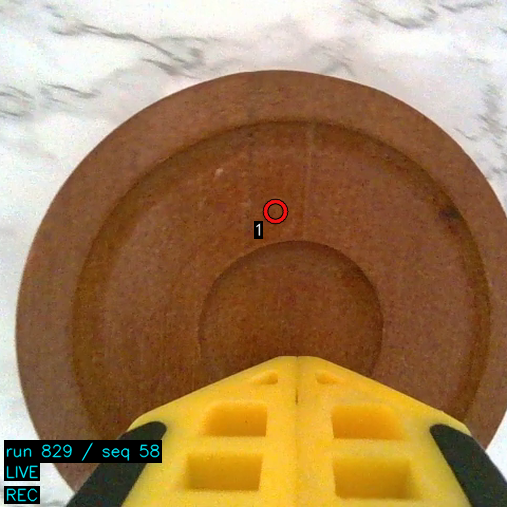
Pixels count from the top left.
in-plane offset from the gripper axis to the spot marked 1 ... 0.005 m to the left, 0.037 m up
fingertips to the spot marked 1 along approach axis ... 0.013 m
